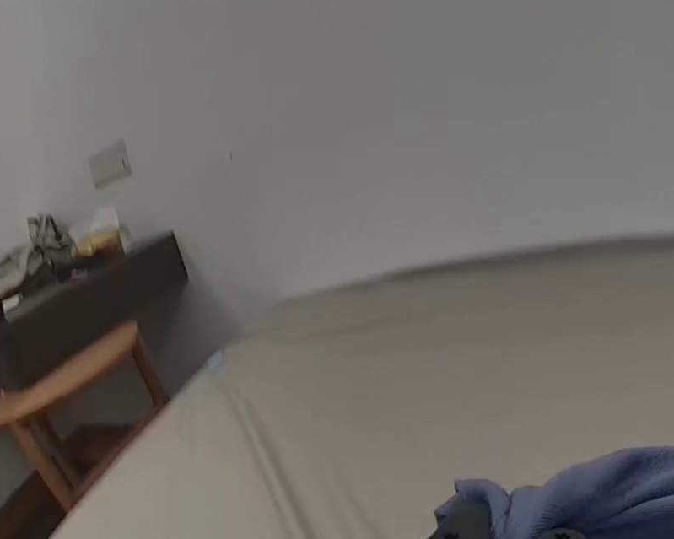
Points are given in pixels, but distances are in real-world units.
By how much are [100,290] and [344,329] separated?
0.61 meters

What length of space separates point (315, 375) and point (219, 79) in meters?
0.78

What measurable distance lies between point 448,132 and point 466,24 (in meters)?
0.24

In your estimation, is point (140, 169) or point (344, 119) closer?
point (344, 119)

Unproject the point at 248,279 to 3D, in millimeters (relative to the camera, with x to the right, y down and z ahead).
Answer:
(-243, 25, 1315)

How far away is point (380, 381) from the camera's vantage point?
0.71m

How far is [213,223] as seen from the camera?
129.7 centimetres

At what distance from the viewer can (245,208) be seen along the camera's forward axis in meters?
1.24

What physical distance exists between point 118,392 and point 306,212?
3.335 ft

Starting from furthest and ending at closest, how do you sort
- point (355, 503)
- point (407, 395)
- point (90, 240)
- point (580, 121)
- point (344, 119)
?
point (90, 240)
point (344, 119)
point (580, 121)
point (407, 395)
point (355, 503)

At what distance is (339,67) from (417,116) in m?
0.22

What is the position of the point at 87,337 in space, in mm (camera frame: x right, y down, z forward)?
(-584, 140, 1034)

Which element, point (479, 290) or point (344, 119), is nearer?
point (479, 290)

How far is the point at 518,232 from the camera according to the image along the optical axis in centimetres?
101.4

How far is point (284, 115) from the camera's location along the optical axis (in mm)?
1124

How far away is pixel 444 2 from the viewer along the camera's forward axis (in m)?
0.91

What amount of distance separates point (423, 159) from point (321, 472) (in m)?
0.72

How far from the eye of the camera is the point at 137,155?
1.32m

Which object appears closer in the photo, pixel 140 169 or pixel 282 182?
pixel 282 182

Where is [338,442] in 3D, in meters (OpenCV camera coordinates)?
(-0.006, 0.218, 0.594)

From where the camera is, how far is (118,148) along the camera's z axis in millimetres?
1339

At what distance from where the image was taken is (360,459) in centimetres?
54.8

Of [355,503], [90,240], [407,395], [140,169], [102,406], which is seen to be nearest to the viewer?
[355,503]
